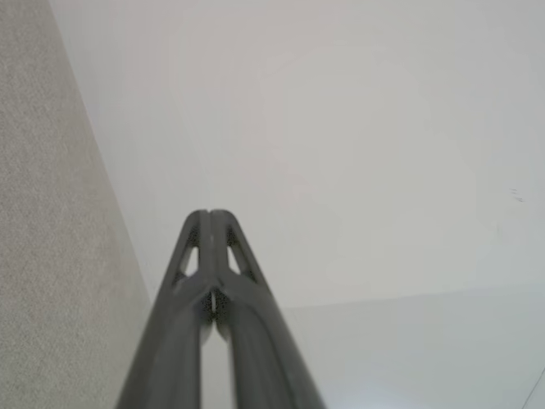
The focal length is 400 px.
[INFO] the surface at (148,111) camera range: 574 millimetres
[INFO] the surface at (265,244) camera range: 770 millimetres
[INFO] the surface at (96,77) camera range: 528 millimetres
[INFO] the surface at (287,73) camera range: 559 millimetres
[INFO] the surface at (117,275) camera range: 408 millimetres
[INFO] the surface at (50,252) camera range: 271 millimetres
